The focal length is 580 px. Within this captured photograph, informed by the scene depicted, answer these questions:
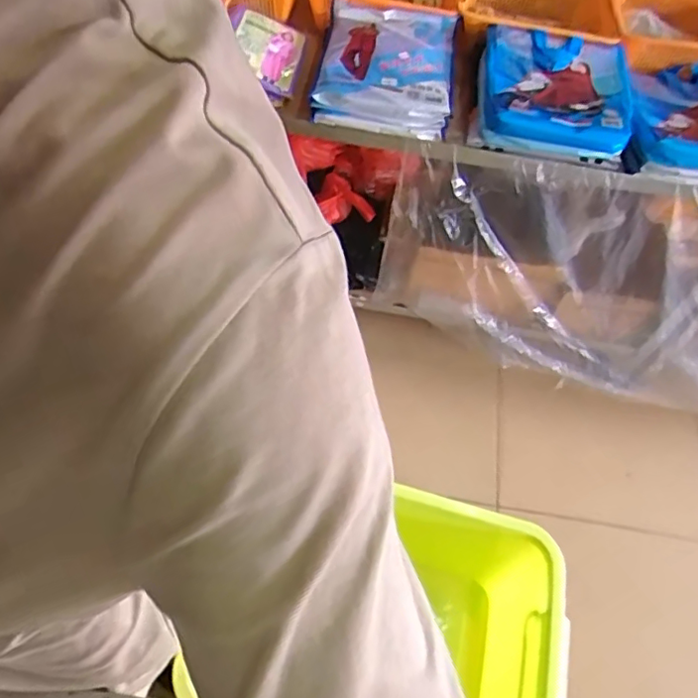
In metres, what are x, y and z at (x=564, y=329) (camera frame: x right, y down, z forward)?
(0.575, -0.052, 1.542)

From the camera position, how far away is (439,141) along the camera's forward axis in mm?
1184

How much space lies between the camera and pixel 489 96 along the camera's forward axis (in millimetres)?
1152

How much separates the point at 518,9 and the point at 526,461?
1.401m

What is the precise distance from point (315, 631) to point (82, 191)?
142mm

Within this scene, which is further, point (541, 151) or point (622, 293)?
point (622, 293)

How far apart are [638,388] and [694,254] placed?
0.418 metres

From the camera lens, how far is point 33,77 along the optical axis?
0.151m

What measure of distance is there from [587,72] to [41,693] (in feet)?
4.556

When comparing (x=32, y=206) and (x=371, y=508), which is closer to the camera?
(x=32, y=206)

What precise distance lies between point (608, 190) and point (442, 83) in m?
0.402

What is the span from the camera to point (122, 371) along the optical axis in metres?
0.155

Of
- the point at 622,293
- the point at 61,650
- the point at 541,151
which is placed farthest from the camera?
the point at 622,293

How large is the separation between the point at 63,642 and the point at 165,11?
1.790 ft

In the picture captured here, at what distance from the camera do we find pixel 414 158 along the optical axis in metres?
1.216

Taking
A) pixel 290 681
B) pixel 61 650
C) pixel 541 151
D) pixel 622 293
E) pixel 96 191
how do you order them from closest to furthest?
pixel 96 191, pixel 290 681, pixel 61 650, pixel 541 151, pixel 622 293

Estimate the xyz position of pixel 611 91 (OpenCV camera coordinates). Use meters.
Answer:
(0.531, -0.521, 1.171)

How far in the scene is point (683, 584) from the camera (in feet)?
5.308

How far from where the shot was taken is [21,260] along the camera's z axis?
0.154 metres

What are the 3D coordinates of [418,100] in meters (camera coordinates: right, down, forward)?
(0.139, -0.495, 1.153)

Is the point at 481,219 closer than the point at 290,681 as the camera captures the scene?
No

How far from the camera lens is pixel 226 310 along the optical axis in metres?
0.158

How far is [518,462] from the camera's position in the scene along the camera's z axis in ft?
6.777
